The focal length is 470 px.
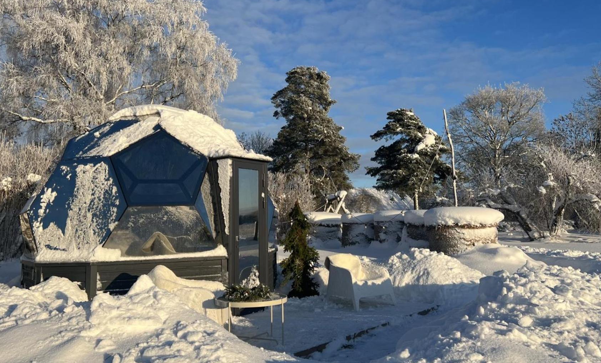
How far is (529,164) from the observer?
2267 centimetres

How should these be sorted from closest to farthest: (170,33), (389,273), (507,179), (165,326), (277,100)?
(165,326) → (389,273) → (170,33) → (507,179) → (277,100)

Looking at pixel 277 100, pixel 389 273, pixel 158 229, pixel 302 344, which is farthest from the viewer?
pixel 277 100

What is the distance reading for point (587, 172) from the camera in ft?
51.5

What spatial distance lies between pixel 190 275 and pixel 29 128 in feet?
44.3

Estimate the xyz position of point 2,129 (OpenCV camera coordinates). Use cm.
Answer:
(-1036, -180, 1668)

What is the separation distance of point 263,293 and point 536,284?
2935 millimetres

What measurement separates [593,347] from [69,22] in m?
17.1

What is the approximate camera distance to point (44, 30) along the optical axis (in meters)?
15.5

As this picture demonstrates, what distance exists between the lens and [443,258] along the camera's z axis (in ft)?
27.7

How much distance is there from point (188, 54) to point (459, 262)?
45.9 feet

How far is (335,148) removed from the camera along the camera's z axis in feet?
85.0

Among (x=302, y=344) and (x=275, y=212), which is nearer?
(x=302, y=344)

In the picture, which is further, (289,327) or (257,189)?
(257,189)

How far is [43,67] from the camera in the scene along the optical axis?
1597 centimetres

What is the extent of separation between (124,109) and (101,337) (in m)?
4.93

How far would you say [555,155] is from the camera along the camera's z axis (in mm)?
16831

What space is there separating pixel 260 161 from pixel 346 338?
3.15 m

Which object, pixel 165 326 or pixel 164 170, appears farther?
pixel 164 170

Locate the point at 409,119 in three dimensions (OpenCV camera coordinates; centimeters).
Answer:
(545, -311, 2341)

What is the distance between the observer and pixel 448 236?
10992 mm

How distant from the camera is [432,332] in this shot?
14.1ft

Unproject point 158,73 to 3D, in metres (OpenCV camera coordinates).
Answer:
(-5.55, -4.23, 18.52)
